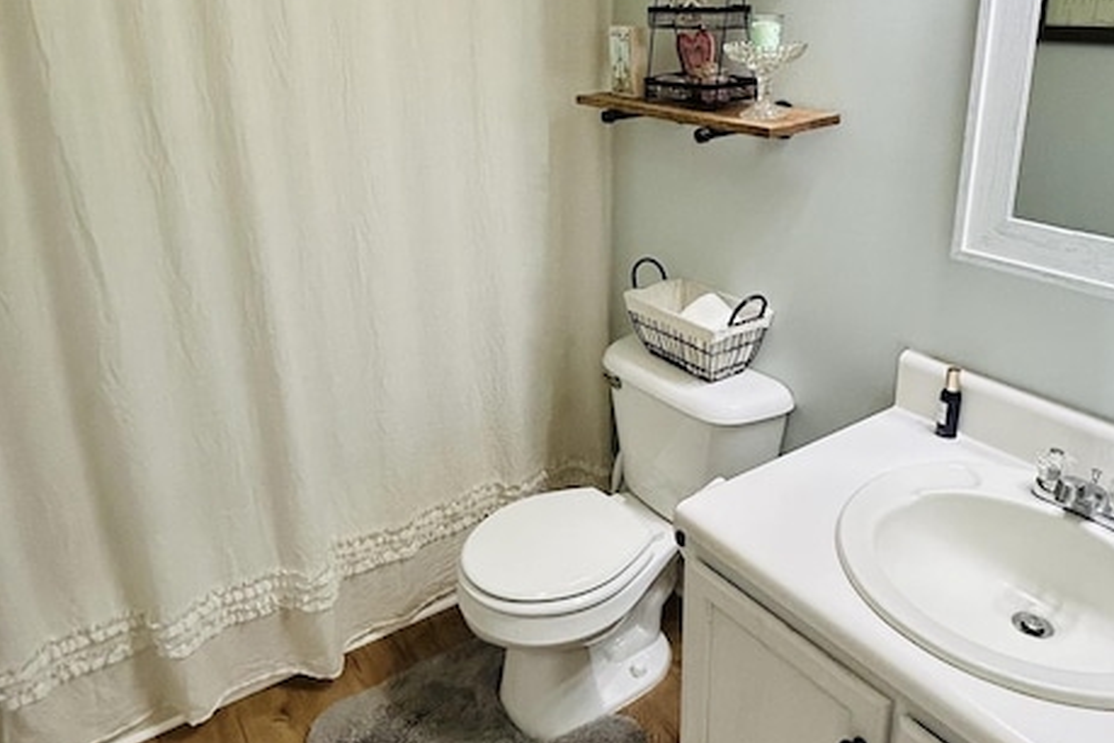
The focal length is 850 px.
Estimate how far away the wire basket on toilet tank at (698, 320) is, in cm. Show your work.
Edges: (623, 294), (764, 342)
True span ≈ 30.2 cm
Span in the image = sqrt((764 - 623)^2 + (342 - 294)^2) = 149 px
Depth = focal length * true span / span in the image = 850 * 30.2 / 149 = 172.3 cm
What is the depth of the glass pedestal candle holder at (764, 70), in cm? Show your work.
Edges: (766, 16), (766, 118)
True span ≈ 18.4 cm
Span in the image = 118 - 16 = 102 px
Depth = focal length * true span / span in the image = 850 * 18.4 / 102 = 153.3 cm
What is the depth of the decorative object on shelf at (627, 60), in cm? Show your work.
Edges: (627, 25), (626, 96)
True span ≈ 15.4 cm
Span in the image = sqrt((627 - 626)^2 + (96 - 25)^2) = 71 px
Depth = focal length * true span / span in the image = 850 * 15.4 / 71 = 184.4 cm
